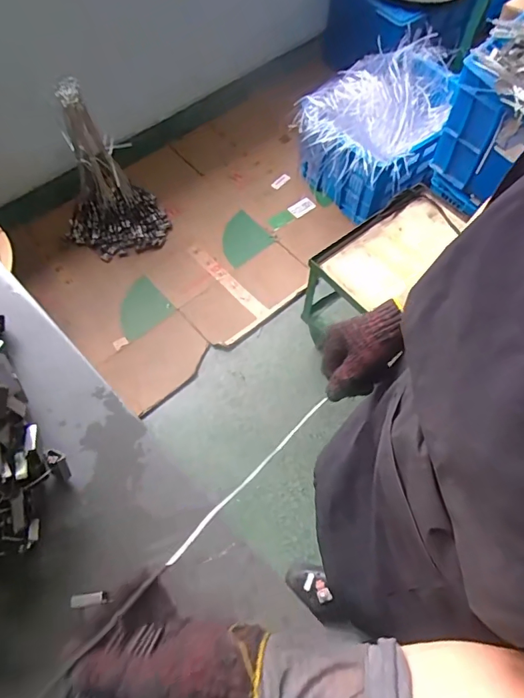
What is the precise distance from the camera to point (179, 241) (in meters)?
1.691

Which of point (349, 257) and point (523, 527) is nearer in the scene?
point (523, 527)

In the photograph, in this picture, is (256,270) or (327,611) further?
(256,270)

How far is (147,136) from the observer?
1.799m

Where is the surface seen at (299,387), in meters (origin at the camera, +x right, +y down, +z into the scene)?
(0.117, 0.123, 1.420)

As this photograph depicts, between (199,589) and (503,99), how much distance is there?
113.2 centimetres

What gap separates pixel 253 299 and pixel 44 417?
3.465 feet

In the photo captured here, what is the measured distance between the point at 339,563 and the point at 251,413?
0.721m

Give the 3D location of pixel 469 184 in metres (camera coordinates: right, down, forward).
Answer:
(0.593, -0.471, 1.286)

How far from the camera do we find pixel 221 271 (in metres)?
1.601

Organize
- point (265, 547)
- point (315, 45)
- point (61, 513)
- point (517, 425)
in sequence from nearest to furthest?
point (517, 425) < point (61, 513) < point (265, 547) < point (315, 45)

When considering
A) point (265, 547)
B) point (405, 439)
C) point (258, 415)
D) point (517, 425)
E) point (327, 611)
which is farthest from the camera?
point (258, 415)

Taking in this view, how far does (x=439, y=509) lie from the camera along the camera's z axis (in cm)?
35.4

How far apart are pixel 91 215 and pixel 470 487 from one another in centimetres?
171.2

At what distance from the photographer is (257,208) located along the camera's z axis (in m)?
1.761

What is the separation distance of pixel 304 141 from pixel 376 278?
25.08 inches

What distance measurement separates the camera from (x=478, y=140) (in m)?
1.155

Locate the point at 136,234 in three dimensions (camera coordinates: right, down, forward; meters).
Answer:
(-0.473, -0.433, 1.696)

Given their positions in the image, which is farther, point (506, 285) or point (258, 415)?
point (258, 415)

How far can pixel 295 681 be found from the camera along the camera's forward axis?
30.8 centimetres

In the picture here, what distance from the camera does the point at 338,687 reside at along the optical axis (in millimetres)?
304

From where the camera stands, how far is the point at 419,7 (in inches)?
64.25

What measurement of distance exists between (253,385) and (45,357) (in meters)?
0.848
